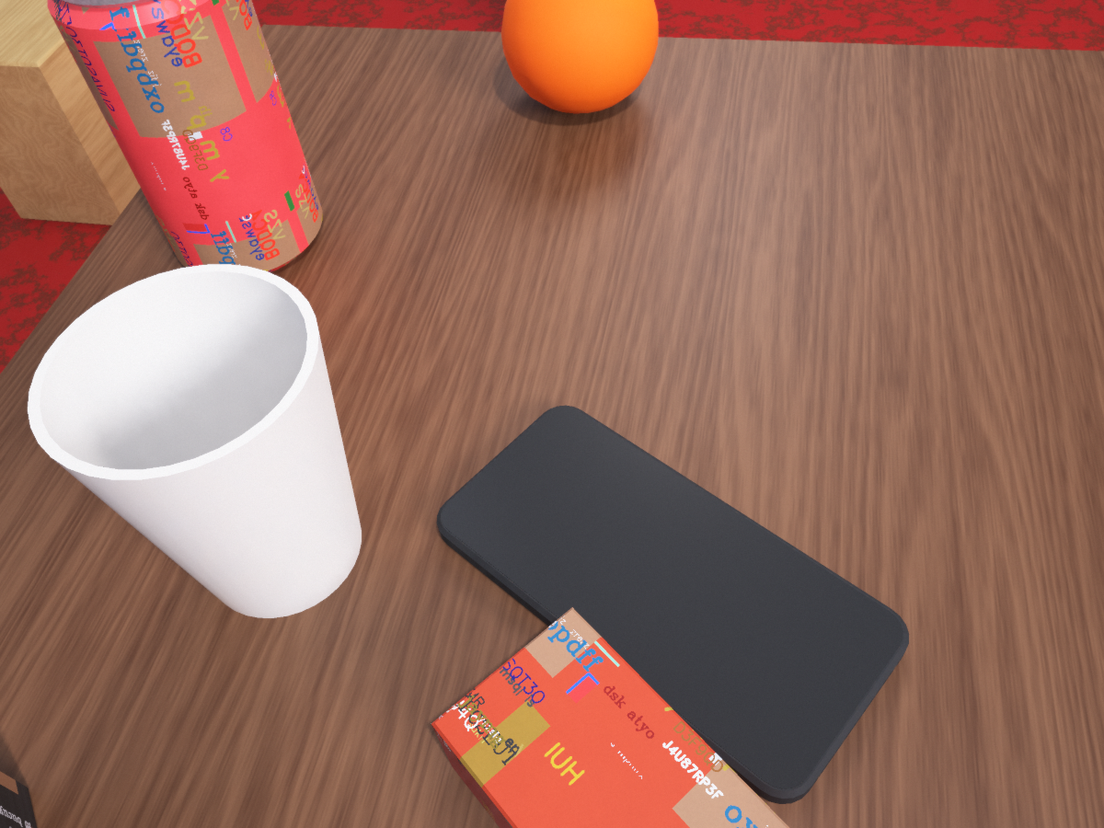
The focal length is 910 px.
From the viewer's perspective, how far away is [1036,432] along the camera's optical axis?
1.045 feet

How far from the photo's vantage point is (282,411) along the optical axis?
225 millimetres

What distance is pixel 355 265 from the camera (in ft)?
1.317

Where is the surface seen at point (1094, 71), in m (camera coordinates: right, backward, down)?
(0.268, -0.451, -0.169)

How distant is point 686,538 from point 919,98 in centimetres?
28.3

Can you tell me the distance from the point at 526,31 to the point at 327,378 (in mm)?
238

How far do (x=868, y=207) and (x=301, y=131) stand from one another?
0.926ft

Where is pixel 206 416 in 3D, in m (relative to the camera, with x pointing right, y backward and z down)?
(-0.111, -0.293, 0.001)

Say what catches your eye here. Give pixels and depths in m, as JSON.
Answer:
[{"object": "phone", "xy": [681, 594], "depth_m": 0.281}]

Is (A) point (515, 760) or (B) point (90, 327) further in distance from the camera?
(B) point (90, 327)

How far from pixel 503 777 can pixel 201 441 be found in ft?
0.488

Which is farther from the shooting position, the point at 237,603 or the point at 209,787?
the point at 237,603

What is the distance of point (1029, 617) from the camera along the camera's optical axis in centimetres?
27.6

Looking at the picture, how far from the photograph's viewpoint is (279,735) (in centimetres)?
27.1

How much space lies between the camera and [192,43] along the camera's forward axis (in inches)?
12.49

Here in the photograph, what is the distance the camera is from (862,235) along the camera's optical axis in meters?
0.389

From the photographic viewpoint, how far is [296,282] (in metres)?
0.397

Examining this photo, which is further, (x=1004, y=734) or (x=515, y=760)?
(x=1004, y=734)
